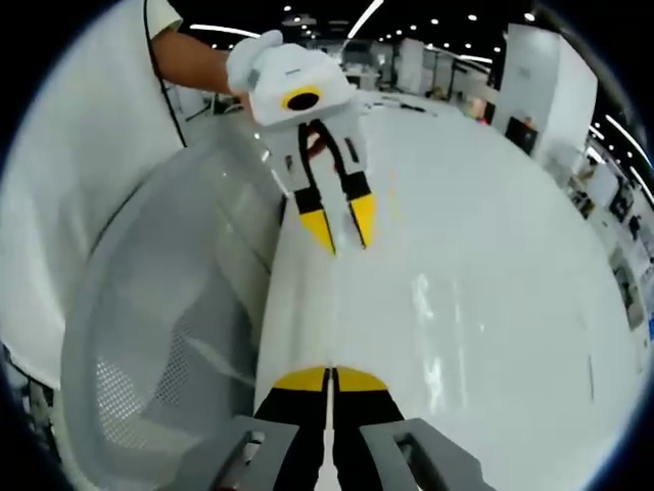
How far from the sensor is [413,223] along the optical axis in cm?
32.0

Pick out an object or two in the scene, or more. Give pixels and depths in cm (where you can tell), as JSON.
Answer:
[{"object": "table", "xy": [511, 307], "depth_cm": 22.5}, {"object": "chair", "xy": [164, 338]}]

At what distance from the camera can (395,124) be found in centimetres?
63.3

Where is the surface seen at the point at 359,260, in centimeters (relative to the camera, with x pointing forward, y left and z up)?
(27.7, -4.1, 0.0)

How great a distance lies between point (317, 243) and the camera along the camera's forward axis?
0.965ft

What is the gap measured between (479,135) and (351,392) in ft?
3.76

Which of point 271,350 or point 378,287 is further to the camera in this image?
point 378,287

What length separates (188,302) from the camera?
0.581 feet

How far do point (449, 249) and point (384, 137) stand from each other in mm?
420

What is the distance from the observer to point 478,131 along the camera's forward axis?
2.479 feet

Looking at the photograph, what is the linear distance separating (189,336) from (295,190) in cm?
16.6

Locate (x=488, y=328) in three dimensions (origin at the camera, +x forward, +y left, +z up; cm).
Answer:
(21.1, -20.7, -8.9)

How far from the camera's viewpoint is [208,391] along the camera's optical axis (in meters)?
0.15

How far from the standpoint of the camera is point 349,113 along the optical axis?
153mm

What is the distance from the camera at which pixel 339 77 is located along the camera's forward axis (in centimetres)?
11.0

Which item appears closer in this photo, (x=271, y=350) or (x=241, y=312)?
(x=271, y=350)

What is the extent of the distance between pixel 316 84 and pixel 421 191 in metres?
0.33

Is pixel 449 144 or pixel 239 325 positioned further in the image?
pixel 449 144
